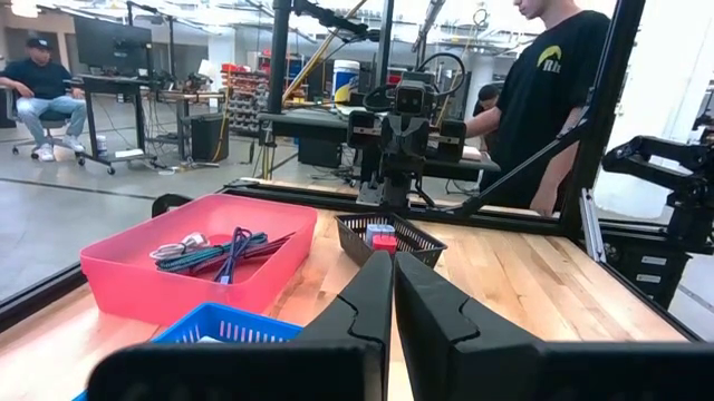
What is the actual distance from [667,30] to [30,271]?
14.576 feet

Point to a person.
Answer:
(558, 90)

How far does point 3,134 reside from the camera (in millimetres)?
3630

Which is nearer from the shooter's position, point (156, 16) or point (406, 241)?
point (406, 241)

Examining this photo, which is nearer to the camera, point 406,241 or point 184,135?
point 406,241

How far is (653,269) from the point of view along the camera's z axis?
749mm

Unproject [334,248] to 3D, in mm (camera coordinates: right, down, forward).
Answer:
(-41, 71, 567)

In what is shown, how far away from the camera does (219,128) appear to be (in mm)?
3608

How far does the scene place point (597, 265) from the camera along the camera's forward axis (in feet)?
2.028

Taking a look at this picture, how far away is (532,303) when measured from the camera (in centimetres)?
50.0

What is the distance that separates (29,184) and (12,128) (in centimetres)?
193.0

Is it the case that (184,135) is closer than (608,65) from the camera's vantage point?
No

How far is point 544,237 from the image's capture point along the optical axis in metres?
0.711

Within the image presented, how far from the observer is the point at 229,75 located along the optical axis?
371.9cm

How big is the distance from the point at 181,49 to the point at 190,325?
4241 millimetres

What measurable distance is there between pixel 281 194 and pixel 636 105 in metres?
3.473

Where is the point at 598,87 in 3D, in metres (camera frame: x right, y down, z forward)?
(0.432, -0.212, 0.649)

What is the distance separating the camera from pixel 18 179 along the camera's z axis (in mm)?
2600
